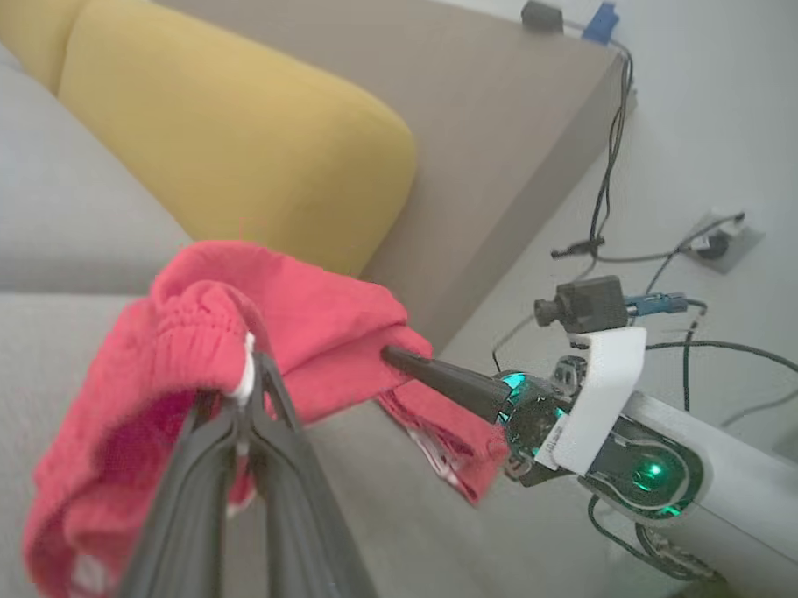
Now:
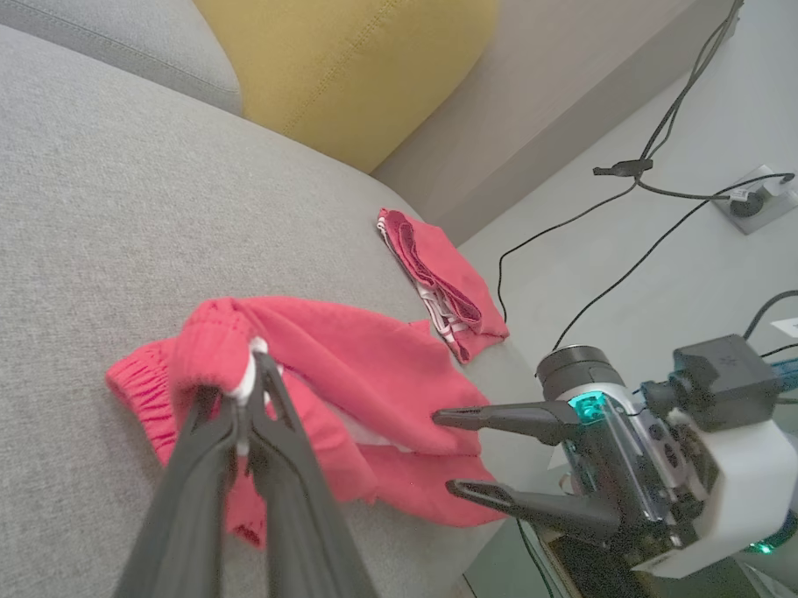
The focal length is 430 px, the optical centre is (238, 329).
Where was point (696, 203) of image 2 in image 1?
[662, 261]
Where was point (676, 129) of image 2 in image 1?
[615, 202]
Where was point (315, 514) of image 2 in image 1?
on the gripper
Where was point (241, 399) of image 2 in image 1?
on the gripper
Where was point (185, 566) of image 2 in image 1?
on the gripper
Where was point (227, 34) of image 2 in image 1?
[186, 216]
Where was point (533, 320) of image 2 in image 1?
hidden
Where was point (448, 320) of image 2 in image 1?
[442, 463]
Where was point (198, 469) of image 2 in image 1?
on the gripper
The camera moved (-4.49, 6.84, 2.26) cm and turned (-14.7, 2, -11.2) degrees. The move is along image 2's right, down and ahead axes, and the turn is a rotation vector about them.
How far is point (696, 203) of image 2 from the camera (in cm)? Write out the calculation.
Same point in image 1: (662, 261)
Lens distortion: too large to triangulate
Estimated depth: about 76.2 cm
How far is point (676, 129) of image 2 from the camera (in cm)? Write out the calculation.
Same point in image 1: (615, 202)
Lens distortion: too large to triangulate
Estimated depth: about 77.2 cm
